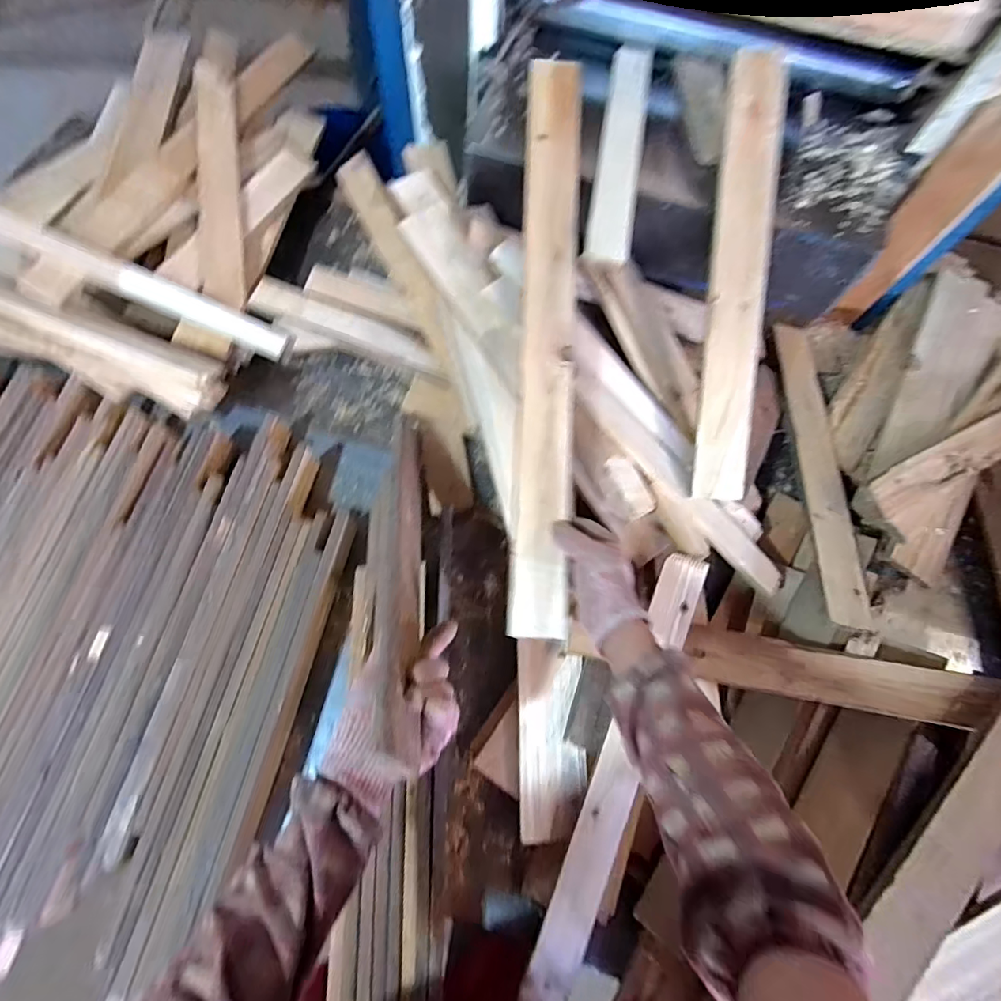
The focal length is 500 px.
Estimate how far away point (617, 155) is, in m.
0.613
